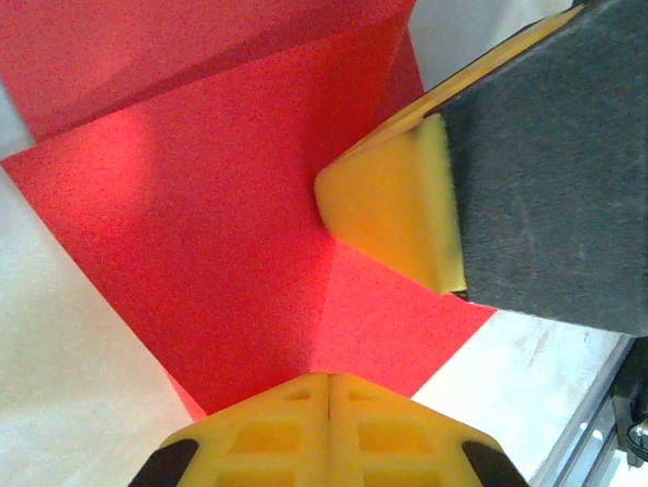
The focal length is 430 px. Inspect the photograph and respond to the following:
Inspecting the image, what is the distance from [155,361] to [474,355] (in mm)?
114

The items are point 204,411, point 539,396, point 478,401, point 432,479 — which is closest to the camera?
point 432,479

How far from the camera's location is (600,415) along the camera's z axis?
9.64 inches

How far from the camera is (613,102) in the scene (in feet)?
0.206

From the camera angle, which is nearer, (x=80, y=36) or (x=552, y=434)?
(x=80, y=36)

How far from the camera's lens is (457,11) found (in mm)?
133

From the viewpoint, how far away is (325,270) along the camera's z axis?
10.8 centimetres

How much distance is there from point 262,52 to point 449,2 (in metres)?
0.073

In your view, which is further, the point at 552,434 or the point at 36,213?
the point at 552,434

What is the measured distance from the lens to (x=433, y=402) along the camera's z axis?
0.141 m

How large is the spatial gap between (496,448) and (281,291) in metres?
0.055

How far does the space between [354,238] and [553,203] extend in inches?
1.59

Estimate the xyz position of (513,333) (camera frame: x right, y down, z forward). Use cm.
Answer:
(7.6, 3.6, 17.1)

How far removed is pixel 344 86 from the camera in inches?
4.16

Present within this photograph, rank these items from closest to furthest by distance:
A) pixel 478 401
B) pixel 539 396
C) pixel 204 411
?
pixel 204 411
pixel 478 401
pixel 539 396

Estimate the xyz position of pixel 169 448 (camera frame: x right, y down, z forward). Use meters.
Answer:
(-0.023, 0.030, 0.063)

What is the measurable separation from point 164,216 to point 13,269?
0.025 meters

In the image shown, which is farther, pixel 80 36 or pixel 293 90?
pixel 293 90

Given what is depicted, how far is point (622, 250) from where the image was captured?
0.227 ft

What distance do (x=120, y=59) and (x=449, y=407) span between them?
140 millimetres

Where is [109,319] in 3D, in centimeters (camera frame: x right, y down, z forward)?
(-3.9, 1.4, 7.8)

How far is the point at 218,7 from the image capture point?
85mm

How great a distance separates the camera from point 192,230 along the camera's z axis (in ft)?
0.280
